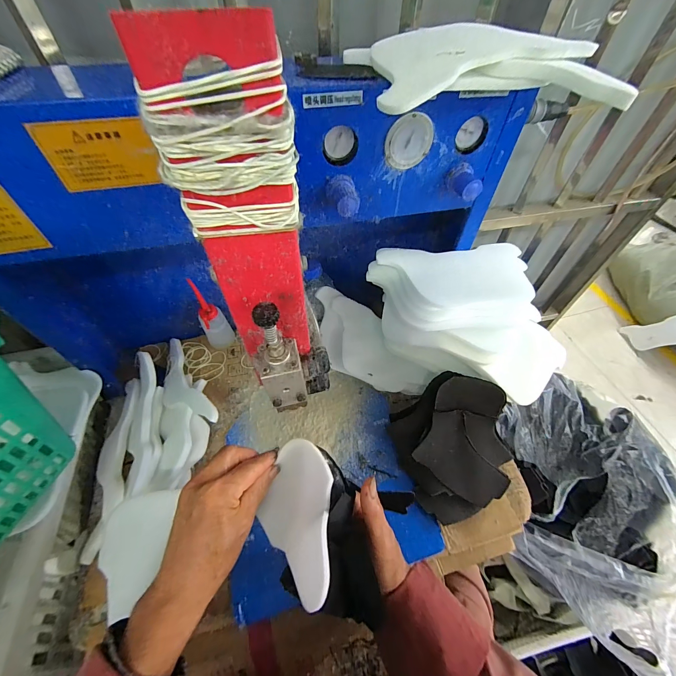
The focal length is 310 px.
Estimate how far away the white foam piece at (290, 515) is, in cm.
29.7
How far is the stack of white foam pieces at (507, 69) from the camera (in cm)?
30.5
